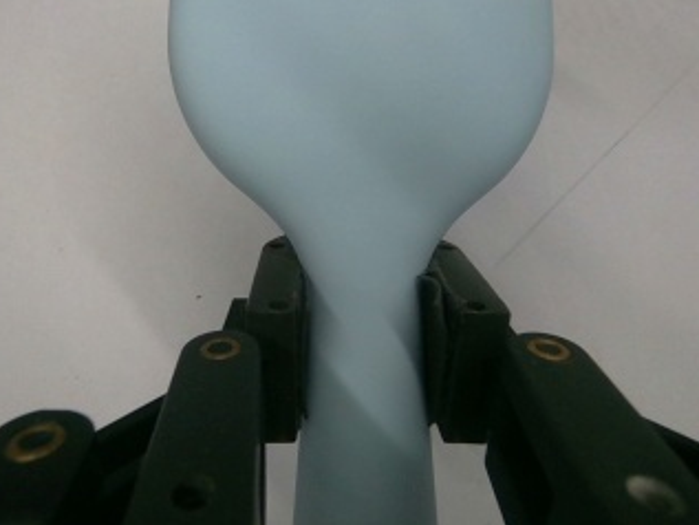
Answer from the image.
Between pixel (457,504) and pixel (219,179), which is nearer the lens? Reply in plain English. Should be pixel (457,504).
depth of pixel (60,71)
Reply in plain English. Pixel (60,71) sits about 0.189 metres away.
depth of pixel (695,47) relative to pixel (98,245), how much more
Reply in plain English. 0.030 metres behind.
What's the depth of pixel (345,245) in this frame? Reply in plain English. 0.078 metres, roughly.
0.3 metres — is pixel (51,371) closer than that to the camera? Yes.
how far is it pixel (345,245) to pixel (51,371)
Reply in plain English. Estimated: 0.129 metres.
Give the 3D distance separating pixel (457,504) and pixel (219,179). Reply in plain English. About 0.134 metres, straight-line.
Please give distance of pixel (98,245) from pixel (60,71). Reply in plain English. I get 0.082 metres.
